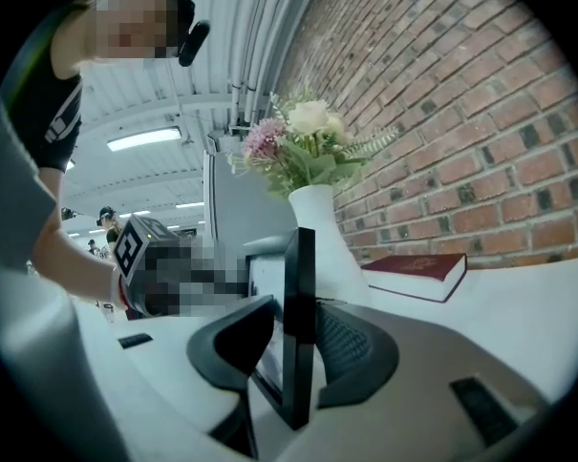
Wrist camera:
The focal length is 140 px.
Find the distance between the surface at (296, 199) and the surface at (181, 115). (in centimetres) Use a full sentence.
The estimated distance from the surface at (181, 115) to the surface at (296, 199) is 240.8 centimeters.
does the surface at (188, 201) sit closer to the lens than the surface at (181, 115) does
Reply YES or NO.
NO
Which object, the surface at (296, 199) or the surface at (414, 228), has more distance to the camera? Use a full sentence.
Between the surface at (296, 199) and the surface at (414, 228), the object deeper in the scene is the surface at (414, 228).
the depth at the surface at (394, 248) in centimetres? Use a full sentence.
The photo places the surface at (394, 248) at a depth of 39.6 centimeters.
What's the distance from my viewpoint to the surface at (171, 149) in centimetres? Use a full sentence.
The distance between the lens and the surface at (171, 149) is 206.0 centimeters.
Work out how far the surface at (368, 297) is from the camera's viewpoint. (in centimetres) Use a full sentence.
From the look of it, the surface at (368, 297) is 14.3 centimeters from the camera.
